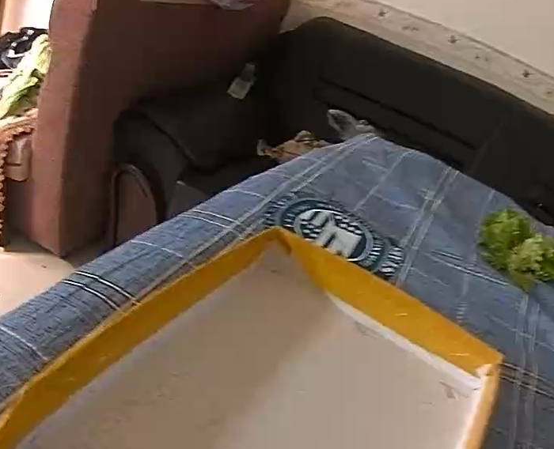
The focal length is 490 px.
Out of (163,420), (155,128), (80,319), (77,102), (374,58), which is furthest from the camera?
(374,58)

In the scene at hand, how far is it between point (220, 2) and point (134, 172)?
1.898 ft

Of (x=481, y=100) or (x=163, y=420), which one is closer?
(x=163, y=420)

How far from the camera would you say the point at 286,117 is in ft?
5.629

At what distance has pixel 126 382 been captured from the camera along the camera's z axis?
294 mm

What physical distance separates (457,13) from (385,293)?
1634 millimetres

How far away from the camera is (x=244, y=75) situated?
1.727 m

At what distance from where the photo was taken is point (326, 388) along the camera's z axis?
33.4 cm

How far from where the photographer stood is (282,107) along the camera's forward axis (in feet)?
5.670

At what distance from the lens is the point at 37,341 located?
300 mm

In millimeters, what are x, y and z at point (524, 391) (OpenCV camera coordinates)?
(222, 146, 378)

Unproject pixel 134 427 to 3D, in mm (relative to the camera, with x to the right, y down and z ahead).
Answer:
(-91, 115, 268)

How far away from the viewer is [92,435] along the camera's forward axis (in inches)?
10.04

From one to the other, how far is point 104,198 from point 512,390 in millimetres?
1444

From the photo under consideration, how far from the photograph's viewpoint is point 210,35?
1532 millimetres

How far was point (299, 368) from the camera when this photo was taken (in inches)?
13.61

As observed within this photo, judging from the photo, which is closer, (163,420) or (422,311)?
(163,420)

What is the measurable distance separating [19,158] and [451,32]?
154.8 centimetres

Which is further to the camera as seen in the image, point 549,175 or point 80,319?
point 549,175

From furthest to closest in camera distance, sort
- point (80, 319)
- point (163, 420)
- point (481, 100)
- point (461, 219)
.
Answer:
point (481, 100) > point (461, 219) > point (80, 319) > point (163, 420)

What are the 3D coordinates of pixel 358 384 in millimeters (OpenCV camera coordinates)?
(59, 119, 344)

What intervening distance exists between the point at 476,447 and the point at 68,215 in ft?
4.793

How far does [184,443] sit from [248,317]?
0.129 m
